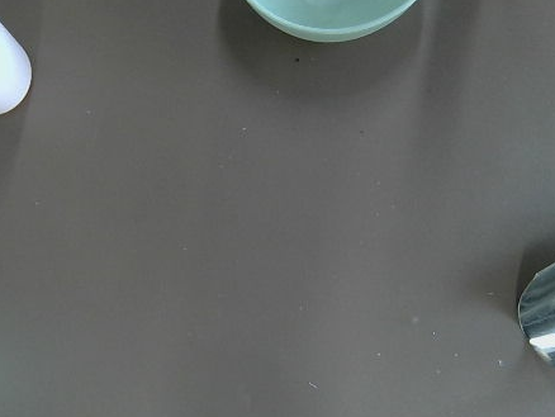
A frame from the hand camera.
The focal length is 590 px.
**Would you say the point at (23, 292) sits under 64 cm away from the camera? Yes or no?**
yes

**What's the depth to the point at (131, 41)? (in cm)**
41.0 cm

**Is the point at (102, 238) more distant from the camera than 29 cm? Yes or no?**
yes

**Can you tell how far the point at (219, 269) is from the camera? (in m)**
0.387 m

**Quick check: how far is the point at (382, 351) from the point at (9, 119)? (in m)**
0.301 m

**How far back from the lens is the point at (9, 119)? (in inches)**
16.2 in

